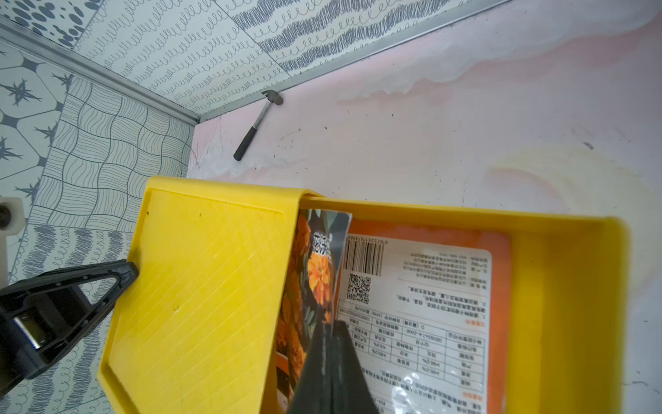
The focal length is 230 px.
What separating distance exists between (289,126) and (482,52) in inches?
13.05

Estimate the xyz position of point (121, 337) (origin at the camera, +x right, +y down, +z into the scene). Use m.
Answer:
(-0.188, 0.114, 0.211)

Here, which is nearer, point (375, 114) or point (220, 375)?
point (220, 375)

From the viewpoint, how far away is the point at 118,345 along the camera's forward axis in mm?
210

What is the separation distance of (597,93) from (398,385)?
1.064ft

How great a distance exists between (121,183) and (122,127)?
0.435ft

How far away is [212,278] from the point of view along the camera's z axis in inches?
6.13

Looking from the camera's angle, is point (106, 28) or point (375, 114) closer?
point (375, 114)

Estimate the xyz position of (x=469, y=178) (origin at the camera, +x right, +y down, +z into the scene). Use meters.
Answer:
(0.173, -0.027, 0.283)

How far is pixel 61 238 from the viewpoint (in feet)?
1.618

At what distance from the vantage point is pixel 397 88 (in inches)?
14.09

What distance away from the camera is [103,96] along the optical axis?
559 mm

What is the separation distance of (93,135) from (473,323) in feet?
2.569

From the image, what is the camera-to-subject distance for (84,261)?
519mm

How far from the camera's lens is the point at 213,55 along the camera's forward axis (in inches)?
18.81

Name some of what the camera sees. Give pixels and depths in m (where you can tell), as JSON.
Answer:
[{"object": "open drawer", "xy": [466, 212]}, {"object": "yellow cabinet", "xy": [200, 287], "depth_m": 0.161}, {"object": "orange-flower seed bag", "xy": [314, 265], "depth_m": 0.117}]

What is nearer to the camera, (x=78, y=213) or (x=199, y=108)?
(x=78, y=213)

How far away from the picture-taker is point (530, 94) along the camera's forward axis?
0.266 meters
